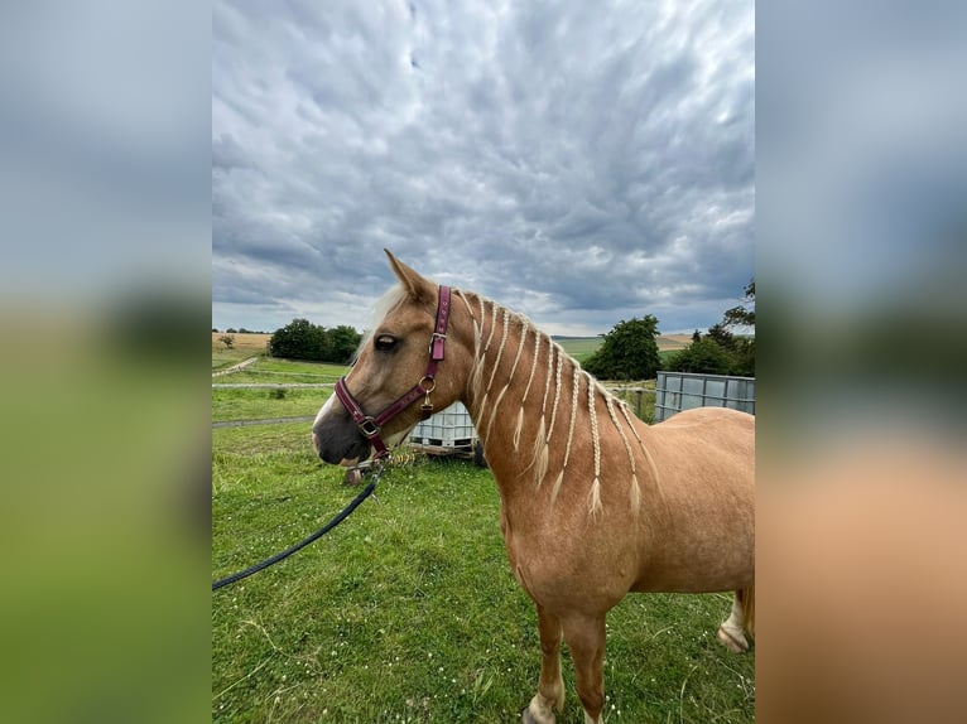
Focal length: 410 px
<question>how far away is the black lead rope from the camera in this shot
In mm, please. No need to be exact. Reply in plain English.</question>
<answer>Relative to the camera, the black lead rope sits at a depth of 1020 mm.</answer>
